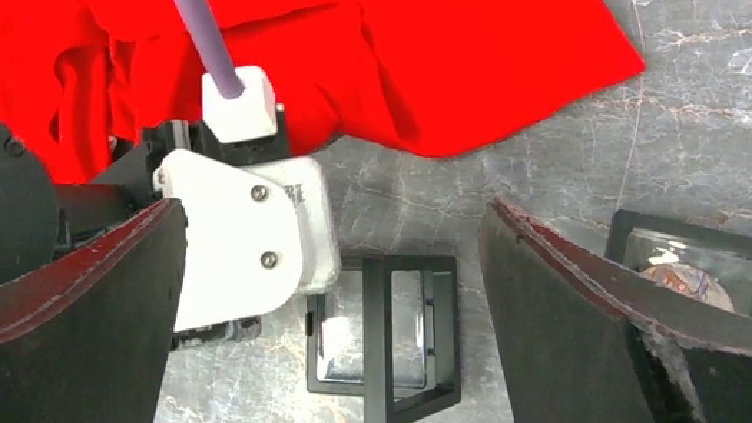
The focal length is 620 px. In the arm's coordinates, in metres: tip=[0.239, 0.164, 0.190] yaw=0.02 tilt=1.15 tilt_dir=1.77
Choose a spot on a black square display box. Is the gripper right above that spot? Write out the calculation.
Black square display box: pixel (748, 263)
Spot straight below the gripper: (465, 248)
Gap right in the picture ≈ 0.122 m
Gap up in the picture ≈ -0.008 m
Picture right, in the arm's axes = (cos(yaw), sin(yaw)) = (cos(0.02), sin(0.02)) = (1.000, 0.020)
Picture up, in the arm's axes = (-sin(yaw), cos(yaw)) = (-0.020, 1.000)
Move = gap right × picture right + gap up × picture up = 0.122 × (1.000, 0.020) + (-0.008) × (-0.020, 1.000) = (0.122, -0.006) m
Goal = tip + move = (0.239, 0.164) + (0.122, -0.006) = (0.361, 0.158) m
Length of the move = √(0.122² + (-0.006)²) = 0.122 m
Lined up (within 0.02 m)? 0.122 ≥ 0.02, so no
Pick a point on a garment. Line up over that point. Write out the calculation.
Garment: pixel (423, 23)
Spot straight below the gripper: (465, 248)
Gap right in the picture ≈ -0.016 m
Gap up in the picture ≈ 0.120 m
Picture right, in the arm's axes = (cos(yaw), sin(yaw)) = (cos(0.02), sin(0.02)) = (1.000, 0.020)
Picture up, in the arm's axes = (-sin(yaw), cos(yaw)) = (-0.020, 1.000)
Move = gap right × picture right + gap up × picture up = -0.016 × (1.000, 0.020) + 0.120 × (-0.020, 1.000) = (-0.018, 0.120) m
Goal = tip + move = (0.239, 0.164) + (-0.018, 0.120) = (0.221, 0.284) m
Length of the move = √((-0.018)² + 0.120²) = 0.121 m
Lined up already (within 0.02 m)? 0.121 ≥ 0.02, so no
